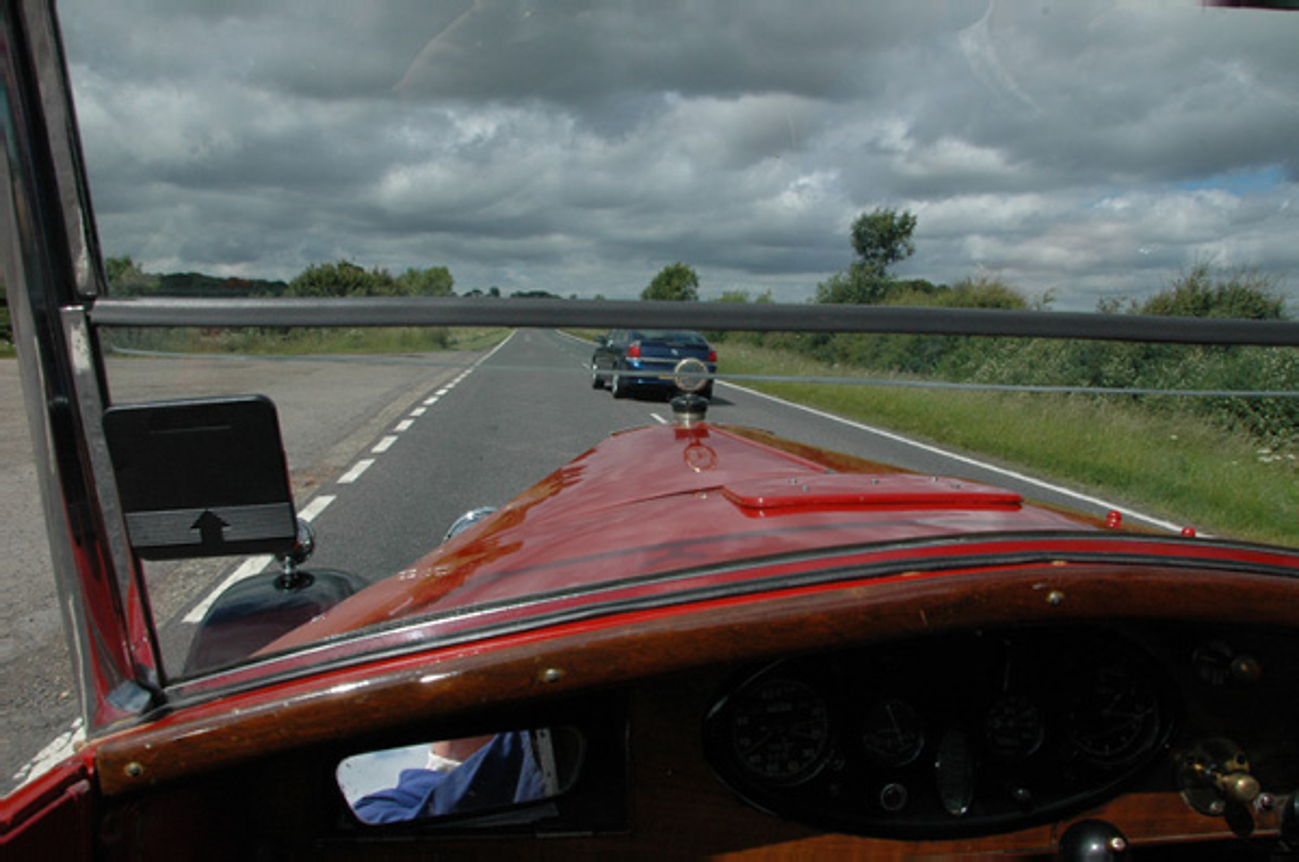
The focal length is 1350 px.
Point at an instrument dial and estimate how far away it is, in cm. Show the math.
Pixel: (780, 730)
Opposite edges: (771, 678), (791, 782)
Span in the image = √((791 - 771)² + (782 - 678)²) = 106 px
Actual span ≈ 9.5 cm
Depth = focal length · actual span / span in the image = 1350 · 9.5 / 106 = 121.0 cm
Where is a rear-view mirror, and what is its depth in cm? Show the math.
Pixel: (202, 477)
Opposite edges: (105, 434), (295, 518)
Span in the image = √((295 - 105)² + (518 - 434)²) = 208 px
Actual span ≈ 15.3 cm
Depth = focal length · actual span / span in the image = 1350 · 15.3 / 208 = 99.3 cm
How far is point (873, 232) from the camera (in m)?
1.202
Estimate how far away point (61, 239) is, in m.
0.974
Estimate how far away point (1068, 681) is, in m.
1.239
